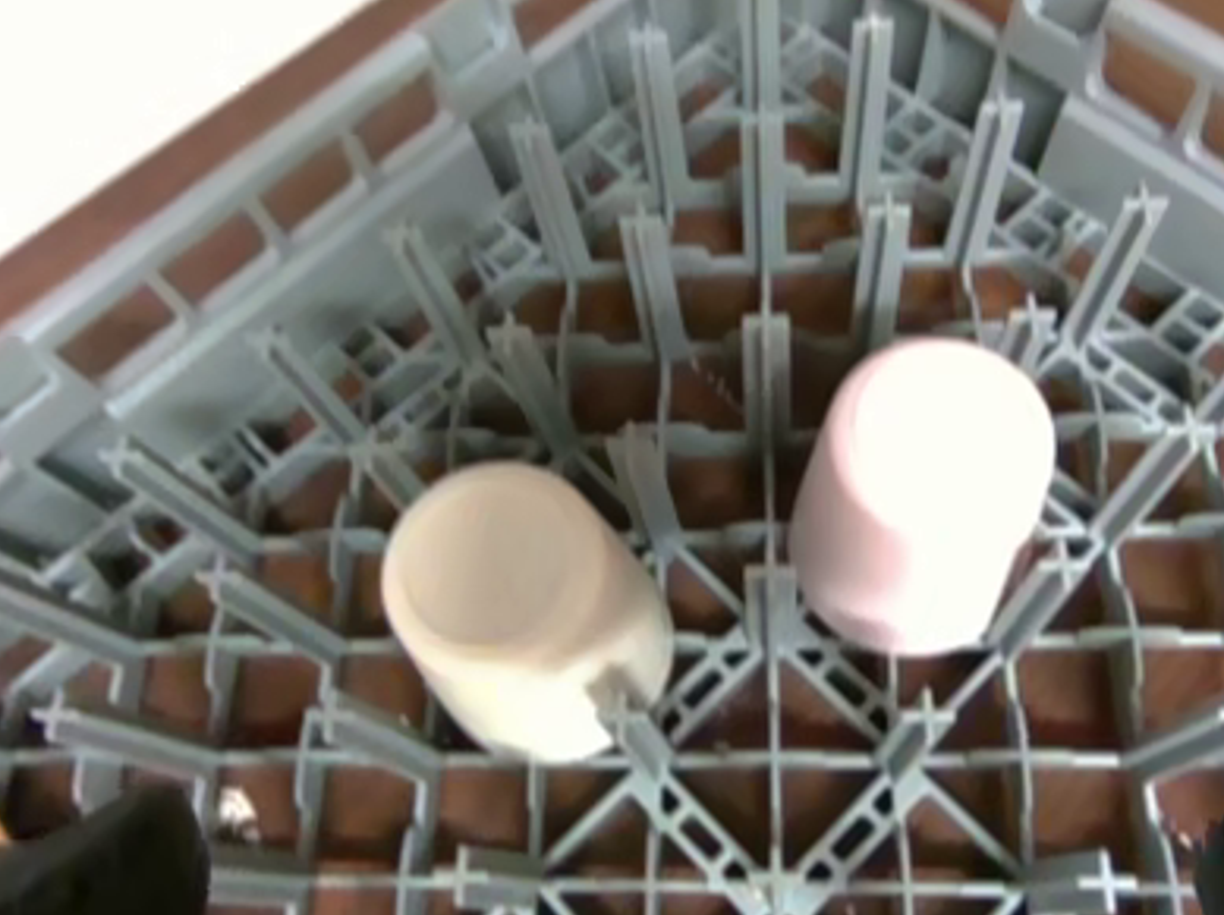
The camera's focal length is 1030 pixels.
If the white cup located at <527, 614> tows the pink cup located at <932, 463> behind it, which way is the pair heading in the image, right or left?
Left.
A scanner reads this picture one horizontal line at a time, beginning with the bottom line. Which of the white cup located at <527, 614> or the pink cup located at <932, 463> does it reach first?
The white cup.
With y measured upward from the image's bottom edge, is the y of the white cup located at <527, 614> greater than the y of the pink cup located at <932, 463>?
No.
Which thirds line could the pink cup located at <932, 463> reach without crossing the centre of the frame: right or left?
Right.
